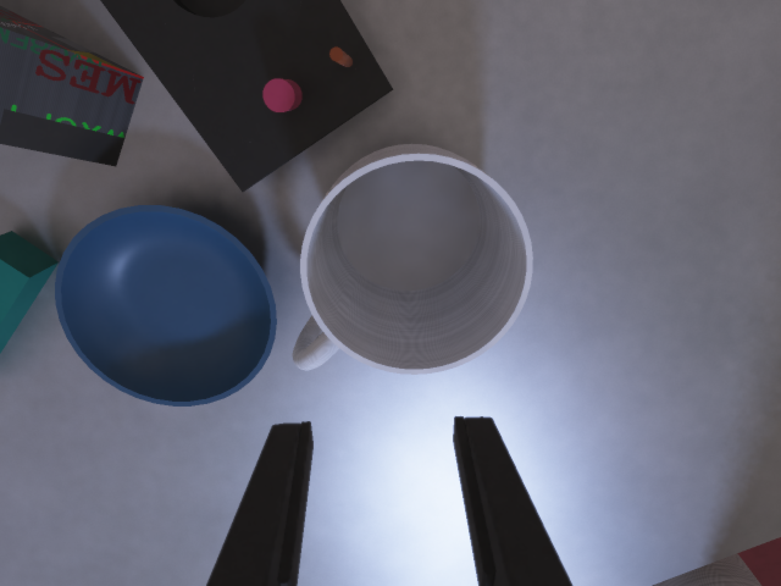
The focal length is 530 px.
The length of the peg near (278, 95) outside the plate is 1.9 centimetres.
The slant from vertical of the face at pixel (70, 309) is 25 deg.
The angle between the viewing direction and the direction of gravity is 21 deg.
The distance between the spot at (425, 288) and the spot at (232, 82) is 13.2 centimetres.
